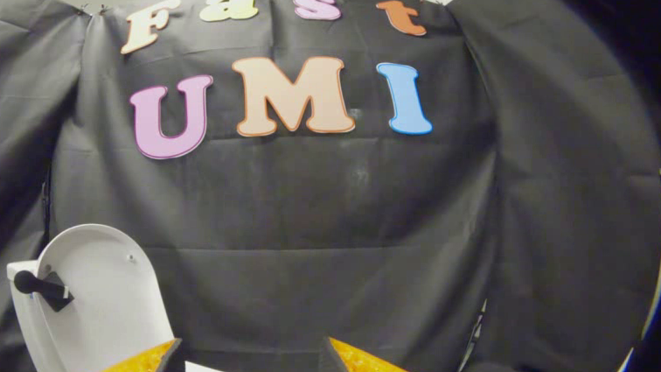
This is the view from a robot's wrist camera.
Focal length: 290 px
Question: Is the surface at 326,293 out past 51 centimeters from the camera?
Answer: Yep

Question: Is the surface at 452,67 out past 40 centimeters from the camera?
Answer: Yep

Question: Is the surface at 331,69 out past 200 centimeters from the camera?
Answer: Nope

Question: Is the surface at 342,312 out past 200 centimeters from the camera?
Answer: Nope

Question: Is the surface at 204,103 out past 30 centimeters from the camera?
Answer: Yep

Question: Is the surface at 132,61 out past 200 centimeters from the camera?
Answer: Nope

